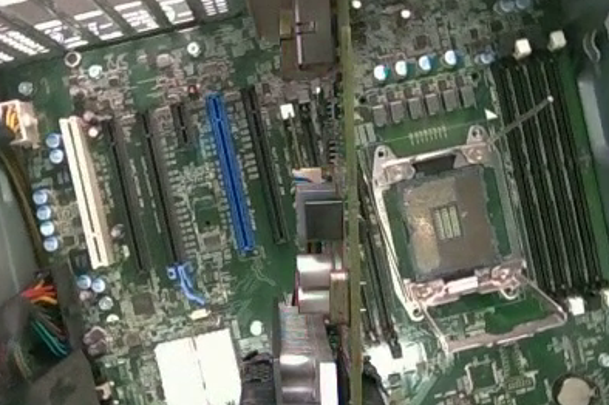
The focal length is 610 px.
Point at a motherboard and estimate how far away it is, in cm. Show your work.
Position in the image: (172, 150)
Endpoints: (75, 283), (592, 165)
Apparent span = sqrt((592 - 75)**2 + (283 - 165)**2) = 530 px
Actual span ~ 30.6 cm
Distance from the camera = focal length * actual span / apparent span = 610 * 30.6 / 530 = 35.2 cm
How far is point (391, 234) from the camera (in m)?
0.351
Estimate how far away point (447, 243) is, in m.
0.351
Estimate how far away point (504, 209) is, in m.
0.351
